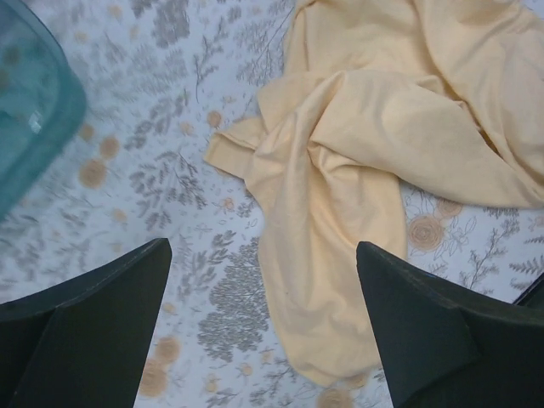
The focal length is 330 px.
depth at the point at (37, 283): 43 centimetres.
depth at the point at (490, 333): 6 centimetres.
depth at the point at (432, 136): 34 centimetres.
